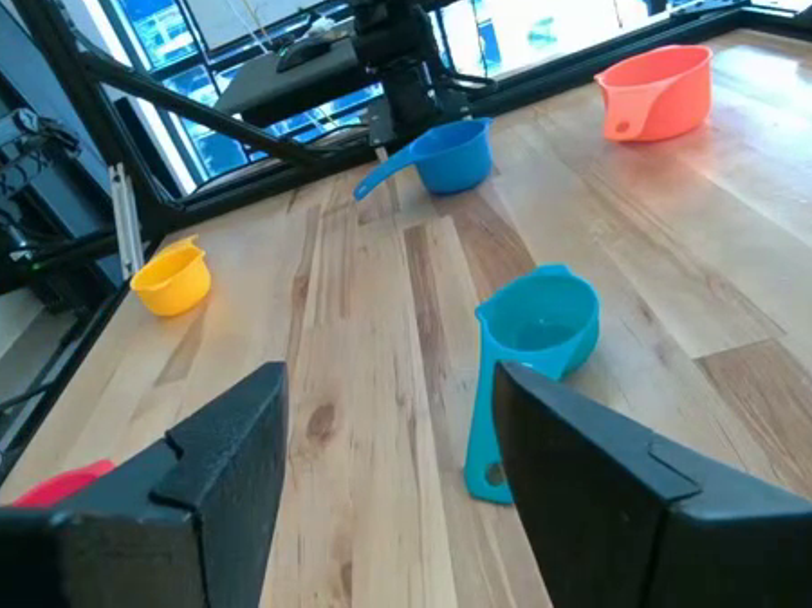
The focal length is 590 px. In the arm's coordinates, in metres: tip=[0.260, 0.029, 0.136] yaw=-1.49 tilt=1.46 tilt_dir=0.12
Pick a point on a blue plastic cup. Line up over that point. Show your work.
Blue plastic cup: at (540, 313)
Where the gripper would land: below the picture
Offset right in the picture ≈ 0.061 m
Offset up in the picture ≈ 0.194 m
Picture right, in the arm's axes = (cos(yaw), sin(yaw)) = (cos(-1.49), sin(-1.49)) = (0.081, -0.997)
Picture up, in the arm's axes = (-sin(yaw), cos(yaw)) = (0.997, 0.081)
Move = offset right × picture right + offset up × picture up = 0.061 × (0.081, -0.997) + 0.194 × (0.997, 0.081) = (0.198, -0.045) m
New position = tip + move = (0.260, 0.029) + (0.198, -0.045) = (0.458, -0.016) m
Length of the move = √(0.198² + (-0.045)²) = 0.203 m
Lined up already (within 0.02 m)? 0.203 ≥ 0.02, so no
